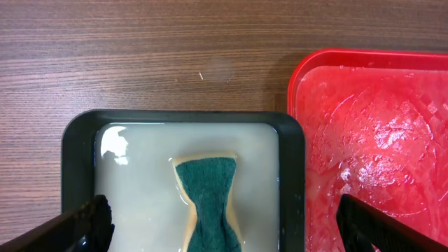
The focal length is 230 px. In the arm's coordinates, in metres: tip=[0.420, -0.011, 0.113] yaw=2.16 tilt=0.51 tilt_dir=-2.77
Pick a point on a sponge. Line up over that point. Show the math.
Sponge: pixel (204, 171)
Where the gripper would land: (209, 172)
Error right in the picture: about -0.004 m
Error up in the picture: about 0.001 m
Picture right, in the arm's axes = (cos(yaw), sin(yaw)) = (cos(2.16), sin(2.16)) = (-0.556, 0.831)
Picture up, in the arm's axes = (-sin(yaw), cos(yaw)) = (-0.831, -0.556)
Move = error right * picture right + error up * picture up = -0.004 * (-0.556, 0.831) + 0.001 * (-0.831, -0.556) = (0.001, -0.004) m
New position = tip + move = (0.420, -0.011) + (0.001, -0.004) = (0.421, -0.015) m
Length of the move = sqrt(0.001^2 + (-0.004)^2) = 0.004 m
Lined up before moving (within 0.02 m)? 0.004 < 0.02, so yes
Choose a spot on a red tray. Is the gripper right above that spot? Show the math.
Red tray: pixel (367, 95)
Where the gripper would land: (209, 172)
Error right in the picture: about 0.168 m
Error up in the picture: about 0.073 m
Picture right, in the arm's axes = (cos(yaw), sin(yaw)) = (cos(2.16), sin(2.16)) = (-0.556, 0.831)
Picture up, in the arm's axes = (-sin(yaw), cos(yaw)) = (-0.831, -0.556)
Move = error right * picture right + error up * picture up = 0.168 * (-0.556, 0.831) + 0.073 * (-0.831, -0.556) = (-0.154, 0.099) m
New position = tip + move = (0.420, -0.011) + (-0.154, 0.099) = (0.266, 0.088) m
Length of the move = sqrt((-0.154)^2 + 0.099^2) = 0.183 m
Lined up (within 0.02 m)? 0.183 >= 0.02, so no
